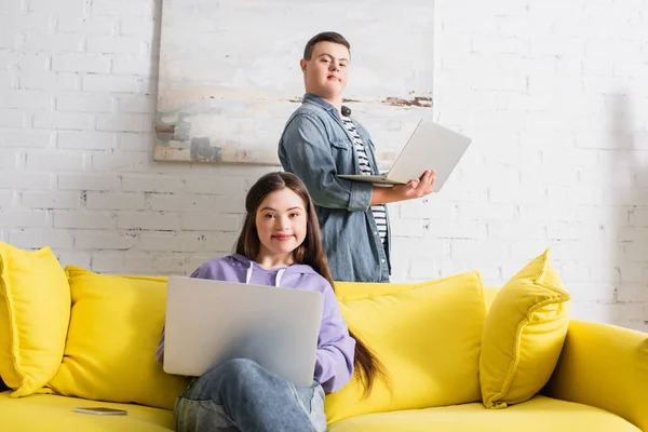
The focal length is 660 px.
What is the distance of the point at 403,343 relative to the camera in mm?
1944

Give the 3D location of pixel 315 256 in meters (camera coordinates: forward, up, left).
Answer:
(2.04, -0.12, 0.02)

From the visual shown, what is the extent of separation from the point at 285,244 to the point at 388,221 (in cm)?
66

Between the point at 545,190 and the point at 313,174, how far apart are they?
123 cm

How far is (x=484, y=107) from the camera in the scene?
2.95 meters

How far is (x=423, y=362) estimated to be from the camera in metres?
1.92

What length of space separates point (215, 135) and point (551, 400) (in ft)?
5.47

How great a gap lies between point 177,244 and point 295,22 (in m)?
1.07

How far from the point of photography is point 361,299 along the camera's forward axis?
2.08 meters

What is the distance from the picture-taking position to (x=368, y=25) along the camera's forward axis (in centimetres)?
288

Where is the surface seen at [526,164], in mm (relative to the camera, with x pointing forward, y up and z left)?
(2961, 229, -903)

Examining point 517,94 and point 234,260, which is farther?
point 517,94

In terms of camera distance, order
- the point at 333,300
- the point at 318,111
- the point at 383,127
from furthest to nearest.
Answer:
1. the point at 383,127
2. the point at 318,111
3. the point at 333,300

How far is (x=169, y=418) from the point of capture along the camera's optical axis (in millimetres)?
1713

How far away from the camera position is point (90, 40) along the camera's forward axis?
9.14 feet

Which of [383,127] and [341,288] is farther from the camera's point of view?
[383,127]

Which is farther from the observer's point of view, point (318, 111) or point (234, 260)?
point (318, 111)

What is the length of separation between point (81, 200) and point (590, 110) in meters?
2.26

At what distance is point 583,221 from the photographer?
2.97 meters

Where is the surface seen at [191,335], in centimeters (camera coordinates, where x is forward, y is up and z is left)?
(156, -28, 31)

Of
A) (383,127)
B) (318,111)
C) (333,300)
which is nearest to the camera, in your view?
(333,300)

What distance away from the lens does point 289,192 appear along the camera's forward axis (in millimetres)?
2014

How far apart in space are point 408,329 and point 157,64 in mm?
1608
